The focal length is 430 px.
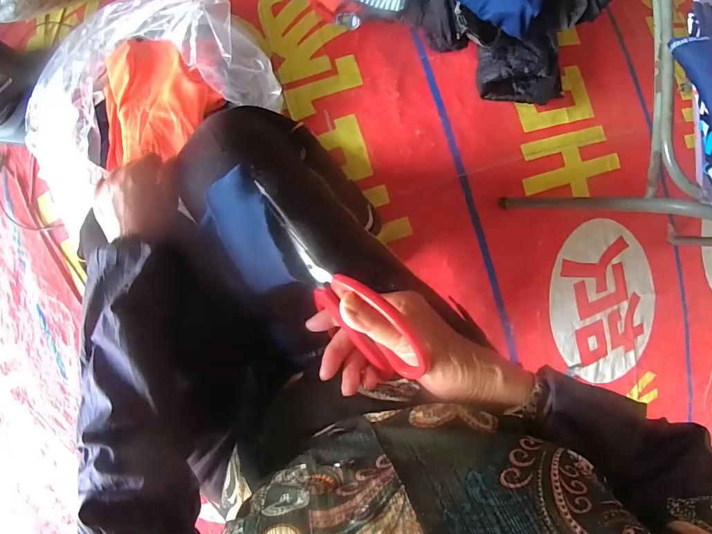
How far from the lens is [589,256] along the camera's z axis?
86.0 centimetres

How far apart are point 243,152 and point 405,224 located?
20.99 inches

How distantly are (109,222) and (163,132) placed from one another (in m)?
0.340

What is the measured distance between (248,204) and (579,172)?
0.794m

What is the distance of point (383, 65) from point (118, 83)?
0.515 m

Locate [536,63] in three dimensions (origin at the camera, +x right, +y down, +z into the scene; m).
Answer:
(0.328, -0.389, 0.684)

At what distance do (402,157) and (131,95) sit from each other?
528 millimetres

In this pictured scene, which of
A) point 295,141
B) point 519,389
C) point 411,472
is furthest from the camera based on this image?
point 295,141

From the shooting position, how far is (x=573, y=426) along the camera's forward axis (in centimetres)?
27.4

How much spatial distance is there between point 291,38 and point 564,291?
80.4 cm

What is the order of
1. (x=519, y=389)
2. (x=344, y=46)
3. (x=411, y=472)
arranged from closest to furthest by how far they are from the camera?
1. (x=411, y=472)
2. (x=519, y=389)
3. (x=344, y=46)

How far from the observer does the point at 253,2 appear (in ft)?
2.474

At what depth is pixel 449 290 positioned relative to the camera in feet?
2.772

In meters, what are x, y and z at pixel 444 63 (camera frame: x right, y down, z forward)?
(0.172, -0.423, 0.795)

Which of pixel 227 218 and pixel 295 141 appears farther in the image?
pixel 295 141

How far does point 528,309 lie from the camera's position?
86.1cm

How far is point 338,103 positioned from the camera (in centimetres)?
80.0

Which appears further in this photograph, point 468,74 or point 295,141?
point 468,74

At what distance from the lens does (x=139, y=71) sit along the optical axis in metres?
0.620

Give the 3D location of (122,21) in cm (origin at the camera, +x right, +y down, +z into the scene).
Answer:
(-43.7, -43.3, 58.5)

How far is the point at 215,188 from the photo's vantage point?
1.079ft

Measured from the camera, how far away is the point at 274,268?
1.058 ft

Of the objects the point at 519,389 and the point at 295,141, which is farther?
the point at 295,141
